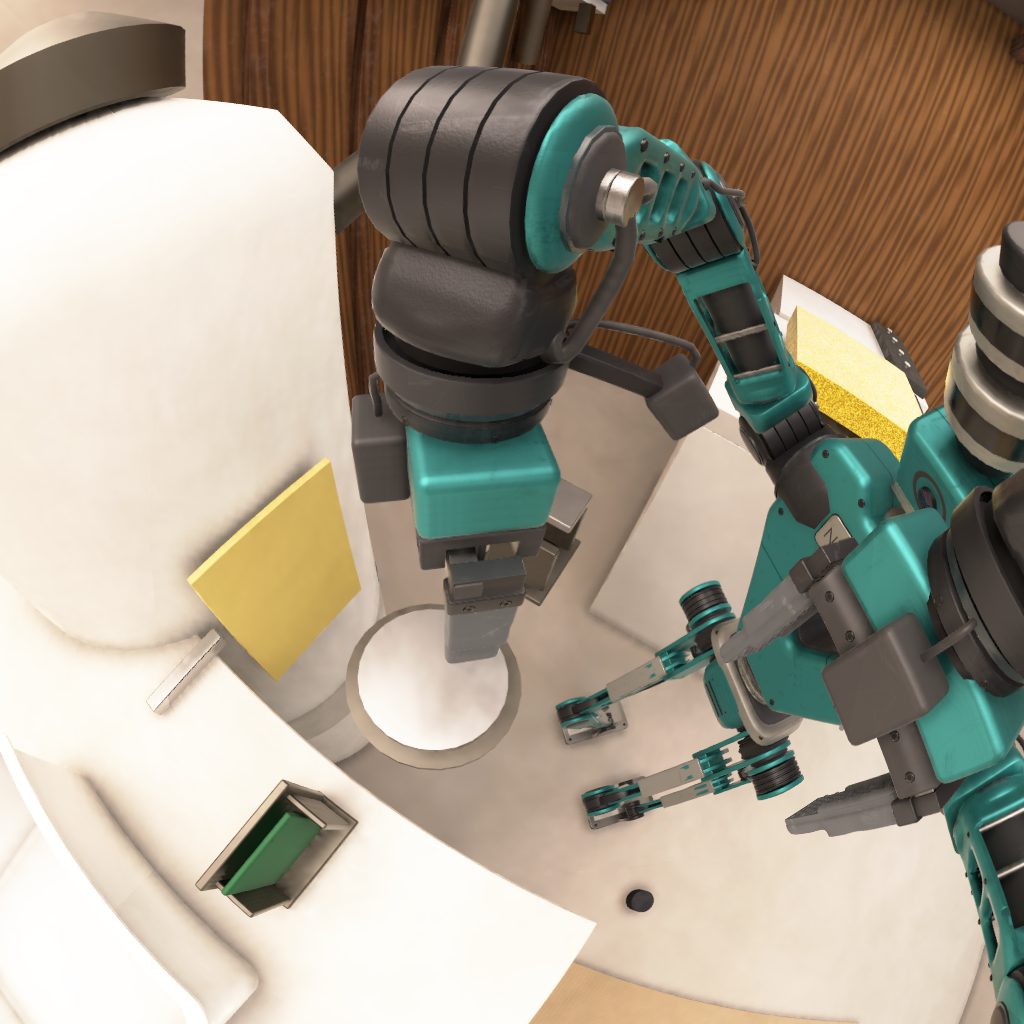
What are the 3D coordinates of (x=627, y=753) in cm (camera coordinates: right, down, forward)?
(35.7, 74.7, 126.0)

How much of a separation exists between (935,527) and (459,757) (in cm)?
41.0

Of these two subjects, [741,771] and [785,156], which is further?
[785,156]

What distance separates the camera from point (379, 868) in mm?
321

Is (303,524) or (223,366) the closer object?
(223,366)

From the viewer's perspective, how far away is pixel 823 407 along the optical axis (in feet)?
2.803

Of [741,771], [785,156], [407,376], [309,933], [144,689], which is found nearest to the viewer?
[407,376]

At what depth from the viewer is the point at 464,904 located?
0.310 meters

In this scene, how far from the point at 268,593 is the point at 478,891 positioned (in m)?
0.372

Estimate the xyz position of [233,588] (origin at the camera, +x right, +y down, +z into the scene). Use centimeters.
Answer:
(-27.4, 7.5, 39.2)

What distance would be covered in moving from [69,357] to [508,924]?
22.00 inches

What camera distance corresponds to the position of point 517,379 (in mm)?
133

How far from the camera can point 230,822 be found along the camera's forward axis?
31.5 cm

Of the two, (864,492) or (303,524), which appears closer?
(864,492)

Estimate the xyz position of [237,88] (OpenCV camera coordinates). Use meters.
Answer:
(-0.714, -1.102, 0.674)

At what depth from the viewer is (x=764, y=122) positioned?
129.1 centimetres

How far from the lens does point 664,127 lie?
1.546 metres

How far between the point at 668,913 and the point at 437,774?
32.58 inches

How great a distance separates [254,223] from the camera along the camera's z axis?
252mm

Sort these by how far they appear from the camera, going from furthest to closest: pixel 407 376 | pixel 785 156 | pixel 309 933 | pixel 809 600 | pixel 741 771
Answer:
pixel 785 156
pixel 741 771
pixel 309 933
pixel 809 600
pixel 407 376

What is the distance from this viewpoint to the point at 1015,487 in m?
0.073

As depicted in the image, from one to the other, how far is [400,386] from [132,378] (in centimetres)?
24.5

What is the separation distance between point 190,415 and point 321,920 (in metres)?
0.450
